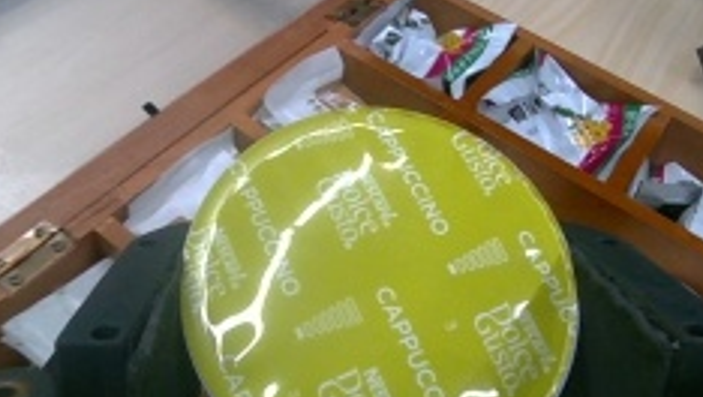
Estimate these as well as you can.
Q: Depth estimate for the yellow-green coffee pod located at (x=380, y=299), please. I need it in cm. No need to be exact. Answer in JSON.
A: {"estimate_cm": 8}
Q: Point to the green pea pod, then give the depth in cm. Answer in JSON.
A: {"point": null, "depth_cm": null}
